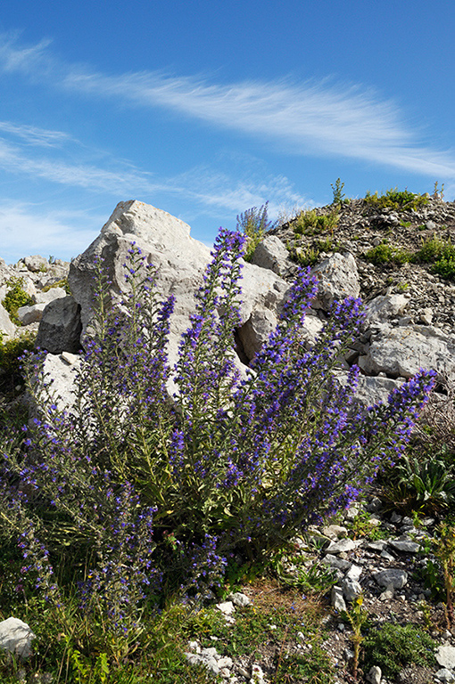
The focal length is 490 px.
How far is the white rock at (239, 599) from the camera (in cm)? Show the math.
Edge pixels: (229, 595), (250, 605)
Actual size ≈ 21.4 cm
Apparent size = √((250 - 229)² + (605 - 595)²) = 23 px
Depth = focal length · actual size / apparent size = 490 · 21.4 / 23 = 455.9 cm
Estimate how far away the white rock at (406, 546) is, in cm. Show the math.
Edge pixels: (388, 543), (420, 546)
Actual size ≈ 35.8 cm
Apparent size = √((420 - 388)² + (546 - 543)²) = 32 px
Depth = focal length · actual size / apparent size = 490 · 35.8 / 32 = 548.2 cm
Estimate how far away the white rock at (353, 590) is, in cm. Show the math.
Edge pixels: (349, 578), (349, 602)
Actual size ≈ 22.5 cm
Apparent size = 602 - 578 = 24 px
Depth = focal length · actual size / apparent size = 490 · 22.5 / 24 = 459.4 cm
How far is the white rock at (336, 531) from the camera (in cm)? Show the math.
Edge pixels: (322, 532), (347, 531)
Actual size ≈ 29.3 cm
Apparent size = √((347 - 322)² + (532 - 531)²) = 25 px
Depth = focal length · actual size / apparent size = 490 · 29.3 / 25 = 574.3 cm
